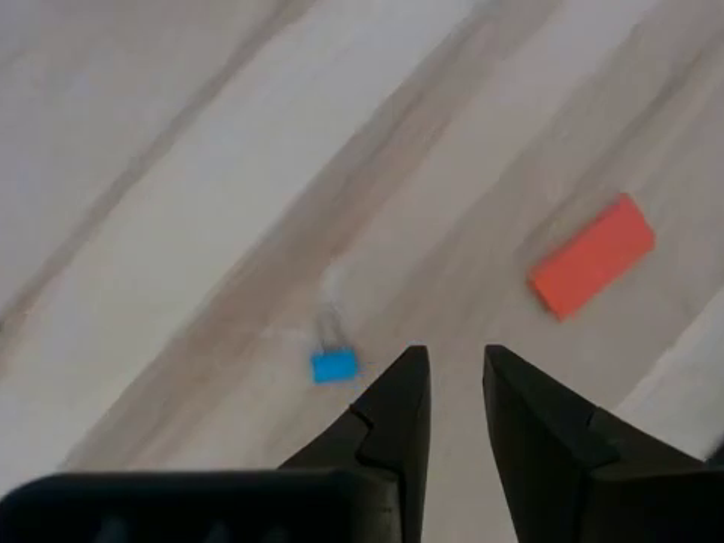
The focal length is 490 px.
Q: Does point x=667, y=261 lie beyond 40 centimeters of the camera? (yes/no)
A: no
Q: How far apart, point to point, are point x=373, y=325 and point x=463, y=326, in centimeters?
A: 3.2 centimeters
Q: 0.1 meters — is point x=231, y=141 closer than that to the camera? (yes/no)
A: no
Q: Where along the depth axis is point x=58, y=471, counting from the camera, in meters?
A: 0.170 meters
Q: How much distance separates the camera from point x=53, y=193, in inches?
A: 6.5 inches
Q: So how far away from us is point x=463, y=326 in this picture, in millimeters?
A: 171 millimeters
